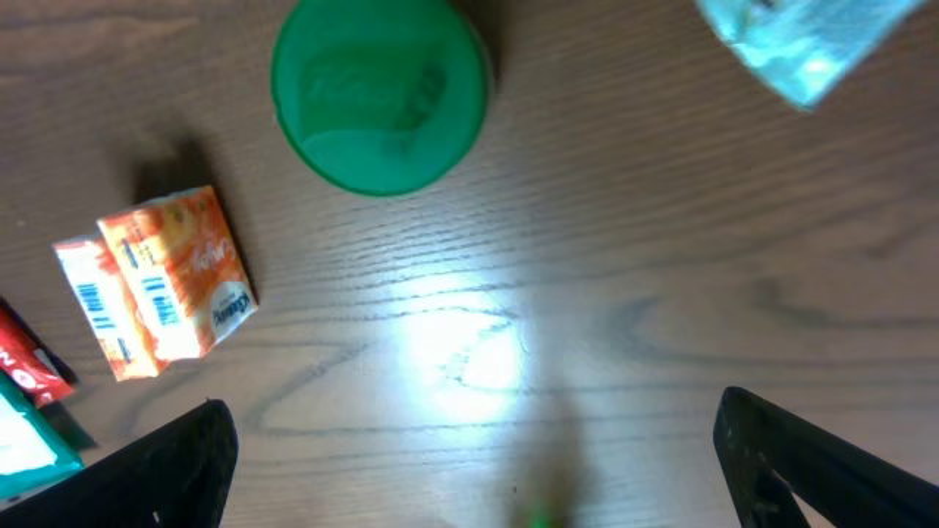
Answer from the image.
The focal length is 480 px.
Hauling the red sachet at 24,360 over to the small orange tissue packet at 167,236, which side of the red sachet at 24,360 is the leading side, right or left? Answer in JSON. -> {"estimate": "right"}
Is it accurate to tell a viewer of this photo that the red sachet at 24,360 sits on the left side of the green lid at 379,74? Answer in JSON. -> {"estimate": "yes"}
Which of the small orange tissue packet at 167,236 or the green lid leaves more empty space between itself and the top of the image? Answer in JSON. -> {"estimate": "the small orange tissue packet"}
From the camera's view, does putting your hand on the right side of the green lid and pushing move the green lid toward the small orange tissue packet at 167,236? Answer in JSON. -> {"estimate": "yes"}
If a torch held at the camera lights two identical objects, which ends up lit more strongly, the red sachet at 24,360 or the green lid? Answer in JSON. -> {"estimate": "the green lid"}
